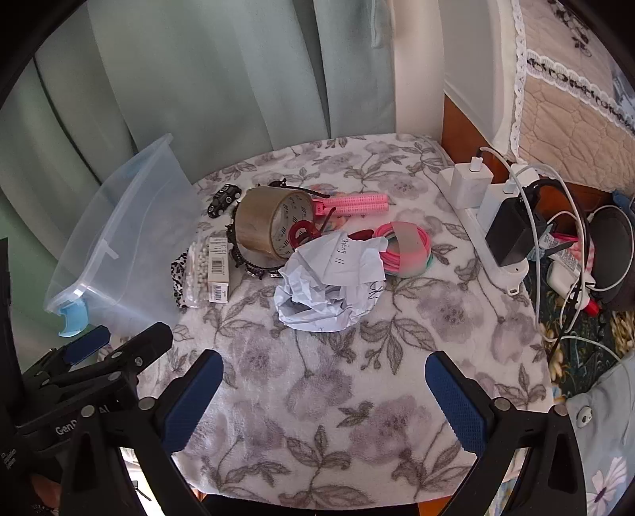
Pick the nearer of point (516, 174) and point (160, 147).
point (516, 174)
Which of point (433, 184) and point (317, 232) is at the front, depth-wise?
point (317, 232)
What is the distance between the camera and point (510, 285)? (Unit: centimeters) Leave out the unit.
21.3
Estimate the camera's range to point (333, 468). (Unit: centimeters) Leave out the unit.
17.3
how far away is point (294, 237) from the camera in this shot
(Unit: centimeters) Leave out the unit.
26.5
